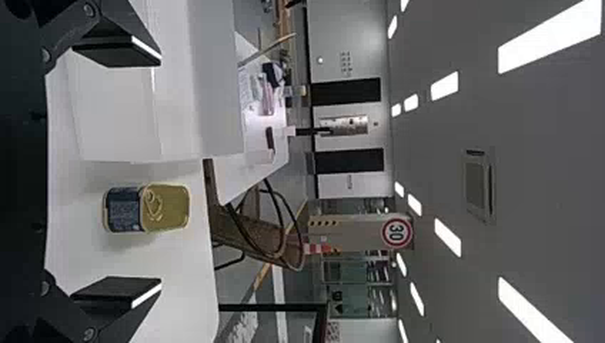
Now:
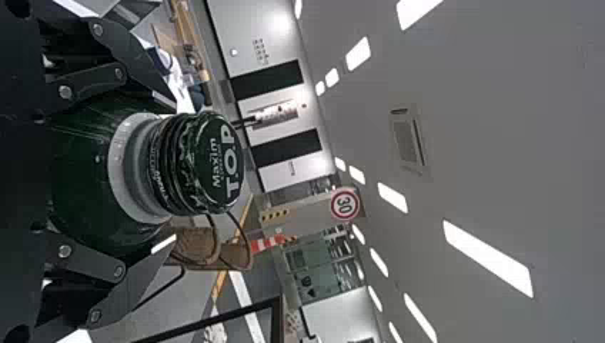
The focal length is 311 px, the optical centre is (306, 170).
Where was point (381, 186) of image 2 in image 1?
[438, 223]
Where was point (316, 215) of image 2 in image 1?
[364, 234]
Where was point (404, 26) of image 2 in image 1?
[502, 70]
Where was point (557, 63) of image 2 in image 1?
out of view
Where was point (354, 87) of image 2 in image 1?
[432, 118]
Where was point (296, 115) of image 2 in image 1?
[365, 131]
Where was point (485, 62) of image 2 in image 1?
[588, 126]
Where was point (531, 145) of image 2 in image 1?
out of view
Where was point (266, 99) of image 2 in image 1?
[340, 109]
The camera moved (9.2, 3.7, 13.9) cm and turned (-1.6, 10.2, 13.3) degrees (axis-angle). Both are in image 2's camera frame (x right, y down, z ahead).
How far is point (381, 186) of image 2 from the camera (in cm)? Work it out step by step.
Same point in image 1: (438, 223)
Lens distortion: small
Corrected for the turn = (438, 223) rotated by (1.6, -10.2, -13.3) degrees = (384, 188)
Disparity in x = 384 - 381 = 3 px, too small to triangulate
Depth ≈ 569.6 cm
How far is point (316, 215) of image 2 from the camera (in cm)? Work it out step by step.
Same point in image 1: (364, 234)
Lens distortion: small
Corrected for the turn = (364, 234) rotated by (1.6, -10.2, -13.3) degrees = (320, 215)
Disparity in x = 320 - 316 = 4 px, too small to triangulate
Depth ≈ 723.5 cm
